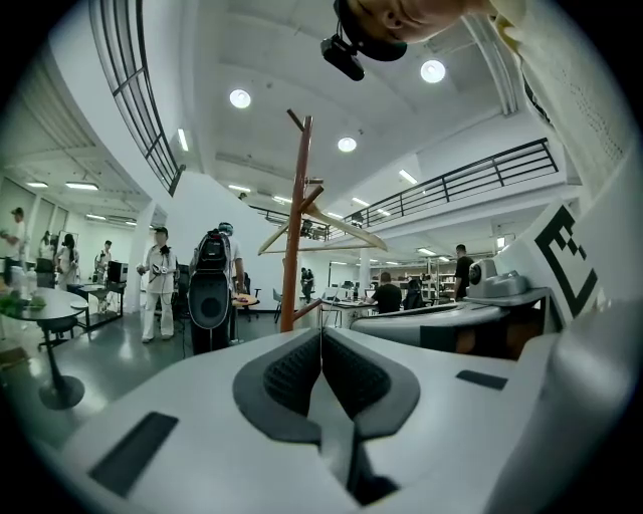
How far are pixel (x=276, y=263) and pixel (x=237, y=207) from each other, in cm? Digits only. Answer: 216.7
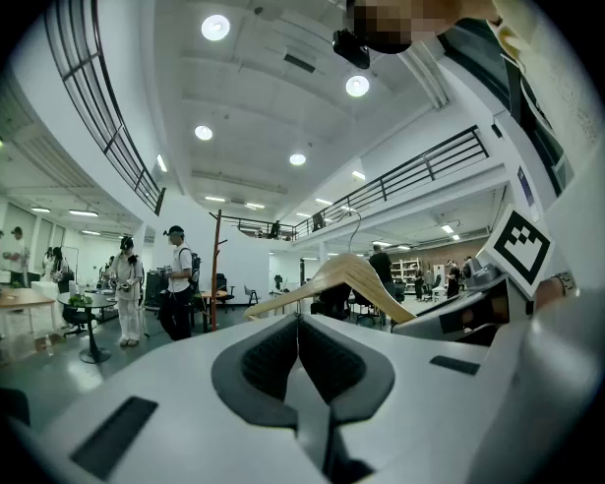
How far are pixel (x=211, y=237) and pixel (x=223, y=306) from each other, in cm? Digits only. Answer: 250.7
